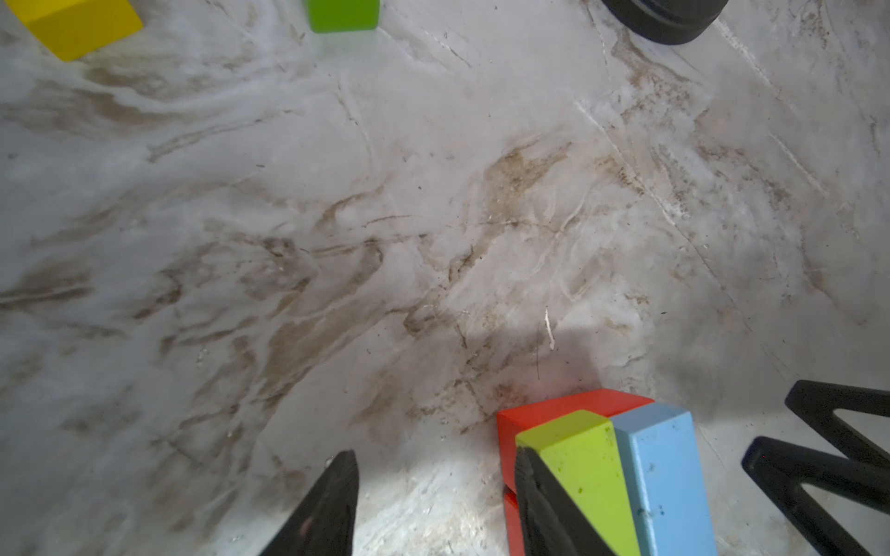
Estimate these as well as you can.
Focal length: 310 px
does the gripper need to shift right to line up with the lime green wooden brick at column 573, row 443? yes
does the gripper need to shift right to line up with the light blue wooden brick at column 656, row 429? yes
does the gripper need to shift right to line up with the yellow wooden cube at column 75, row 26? no
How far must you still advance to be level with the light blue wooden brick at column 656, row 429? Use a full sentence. Counting only the direction the gripper points, the light blue wooden brick at column 656, row 429 is ahead of the jaw tips by 16 mm.
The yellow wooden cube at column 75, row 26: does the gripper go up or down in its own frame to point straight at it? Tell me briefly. It's up.
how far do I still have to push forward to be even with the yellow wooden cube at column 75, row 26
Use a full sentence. Only counting the approach direction, the yellow wooden cube at column 75, row 26 is forward of the fingertip plane by 72 mm.
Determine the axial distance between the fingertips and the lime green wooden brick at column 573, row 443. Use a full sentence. Ignoring sideways offset, the lime green wooden brick at column 573, row 443 is ahead of the fingertips along the gripper's axis by 8 mm.
